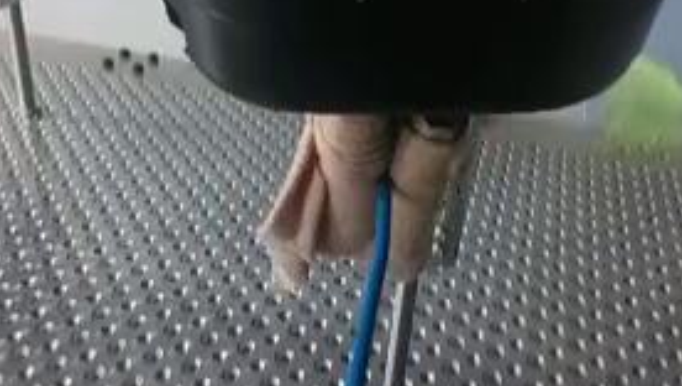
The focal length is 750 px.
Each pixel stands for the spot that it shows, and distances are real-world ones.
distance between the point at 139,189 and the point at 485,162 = 25.6 centimeters
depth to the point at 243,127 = 59.3 centimeters
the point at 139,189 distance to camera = 50.2 centimeters
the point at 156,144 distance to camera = 55.7 centimeters
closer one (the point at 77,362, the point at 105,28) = the point at 77,362
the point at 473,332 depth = 39.9 centimeters
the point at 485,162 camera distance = 57.2 centimeters
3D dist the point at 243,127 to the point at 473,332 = 27.4 centimeters
